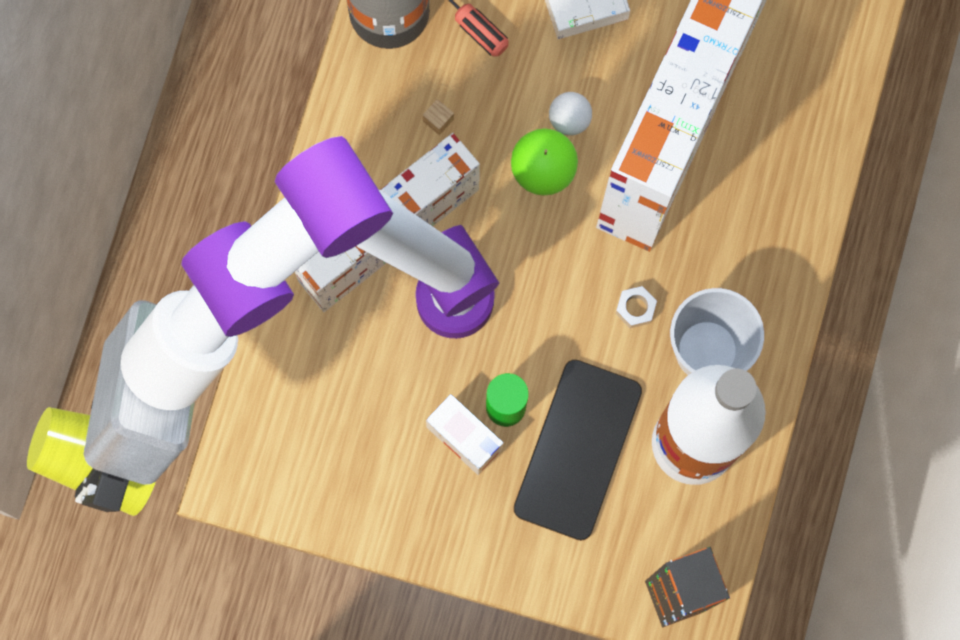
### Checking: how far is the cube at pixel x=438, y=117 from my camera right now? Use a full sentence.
Along the camera's viewing axis, the cube at pixel x=438, y=117 is 1.93 meters out.

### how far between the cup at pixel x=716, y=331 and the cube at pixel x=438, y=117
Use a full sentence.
The cube at pixel x=438, y=117 lies at a distance from the cup at pixel x=716, y=331 of about 0.32 meters.

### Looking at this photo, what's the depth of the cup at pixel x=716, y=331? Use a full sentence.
The cup at pixel x=716, y=331 has a depth from the camera of 1.91 meters.

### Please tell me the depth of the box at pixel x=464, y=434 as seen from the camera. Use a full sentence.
The scene depth at the box at pixel x=464, y=434 is 1.85 meters.

